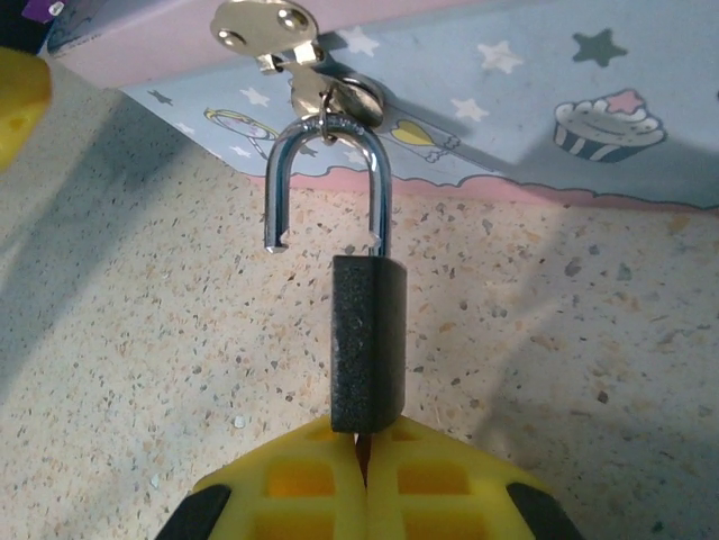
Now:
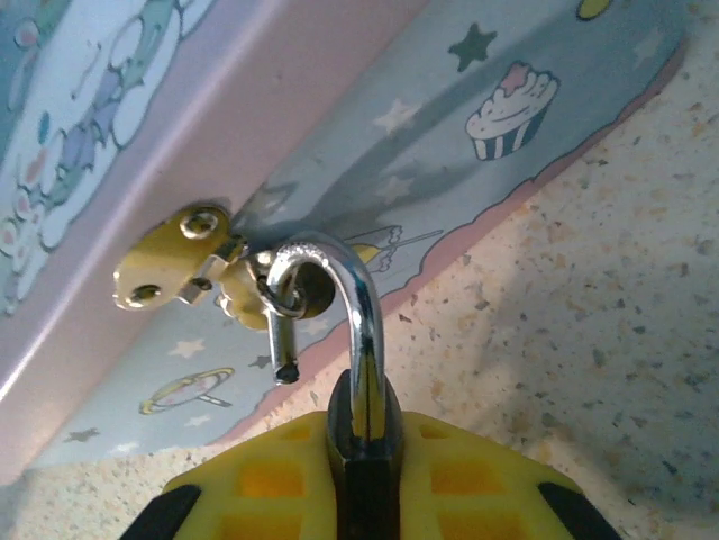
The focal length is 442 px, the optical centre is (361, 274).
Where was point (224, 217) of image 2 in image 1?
moved
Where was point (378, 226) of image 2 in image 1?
moved
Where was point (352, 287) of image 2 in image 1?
moved
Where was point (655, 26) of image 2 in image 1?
out of view
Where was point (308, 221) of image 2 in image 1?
moved
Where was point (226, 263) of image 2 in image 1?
moved
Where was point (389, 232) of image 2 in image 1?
moved
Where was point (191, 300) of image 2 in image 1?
moved
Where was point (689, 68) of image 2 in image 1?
out of view
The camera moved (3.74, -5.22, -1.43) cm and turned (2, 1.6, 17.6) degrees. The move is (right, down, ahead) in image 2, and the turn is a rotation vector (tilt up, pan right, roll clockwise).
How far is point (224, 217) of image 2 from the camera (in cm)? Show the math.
Match in image 1: it moved, so can't triangulate
Estimated depth ≈ 6.6 cm
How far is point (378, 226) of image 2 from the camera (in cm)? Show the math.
Match in image 1: it moved, so can't triangulate
Estimated depth ≈ 8.9 cm
